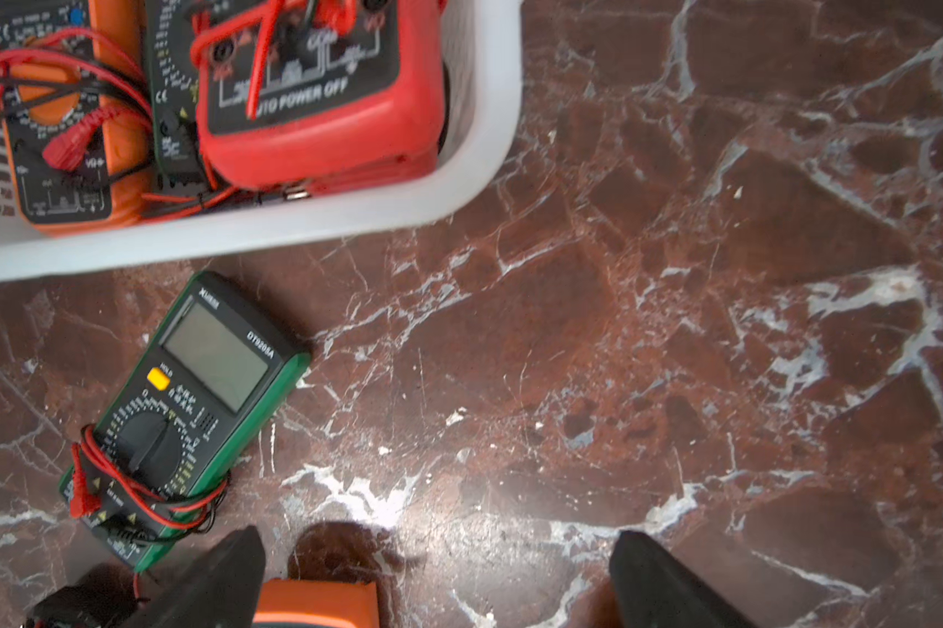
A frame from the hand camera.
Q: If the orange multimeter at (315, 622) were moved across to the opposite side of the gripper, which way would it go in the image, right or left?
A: right
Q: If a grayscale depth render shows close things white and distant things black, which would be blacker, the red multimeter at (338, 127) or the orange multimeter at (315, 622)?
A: the orange multimeter
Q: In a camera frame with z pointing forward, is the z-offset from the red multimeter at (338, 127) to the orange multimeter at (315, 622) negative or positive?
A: positive
